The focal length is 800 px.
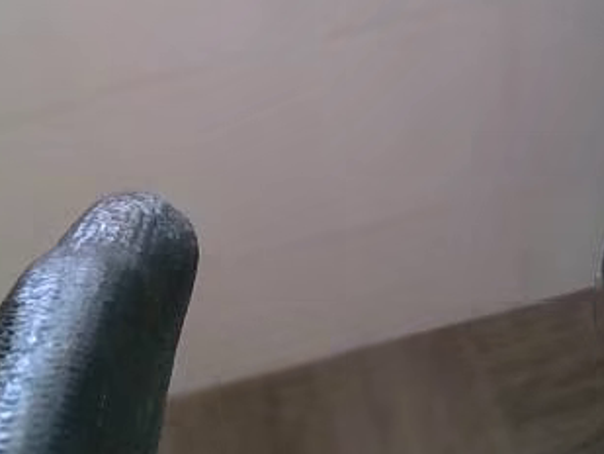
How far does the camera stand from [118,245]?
0.086 metres

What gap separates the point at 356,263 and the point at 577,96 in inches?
11.79

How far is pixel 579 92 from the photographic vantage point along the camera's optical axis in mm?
776

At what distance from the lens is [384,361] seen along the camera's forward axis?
0.991m

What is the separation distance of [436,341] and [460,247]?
147 mm

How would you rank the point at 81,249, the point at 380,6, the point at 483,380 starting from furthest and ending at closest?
the point at 483,380, the point at 380,6, the point at 81,249

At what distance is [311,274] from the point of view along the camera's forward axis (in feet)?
2.947

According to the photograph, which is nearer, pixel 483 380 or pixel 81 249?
pixel 81 249

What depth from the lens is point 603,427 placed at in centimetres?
89.1

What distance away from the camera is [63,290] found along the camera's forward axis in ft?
0.247

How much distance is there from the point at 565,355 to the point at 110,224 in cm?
93.3

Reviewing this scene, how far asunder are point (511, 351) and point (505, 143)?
0.939 ft

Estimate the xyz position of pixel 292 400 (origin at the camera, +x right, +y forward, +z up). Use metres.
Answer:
(-0.011, 0.980, -0.206)

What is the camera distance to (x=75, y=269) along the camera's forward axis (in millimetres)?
79

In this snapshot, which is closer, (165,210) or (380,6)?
(165,210)

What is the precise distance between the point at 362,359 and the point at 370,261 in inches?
6.31

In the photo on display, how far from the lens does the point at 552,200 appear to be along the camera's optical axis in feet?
2.871

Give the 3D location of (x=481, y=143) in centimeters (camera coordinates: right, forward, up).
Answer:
(18.4, 80.2, 8.4)

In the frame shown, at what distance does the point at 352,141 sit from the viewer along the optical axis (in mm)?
773

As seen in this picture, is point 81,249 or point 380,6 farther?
point 380,6

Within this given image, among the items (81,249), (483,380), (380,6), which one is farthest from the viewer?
(483,380)

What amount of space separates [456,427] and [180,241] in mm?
872

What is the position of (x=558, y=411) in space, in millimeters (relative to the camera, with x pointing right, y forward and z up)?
(291, 909, -209)
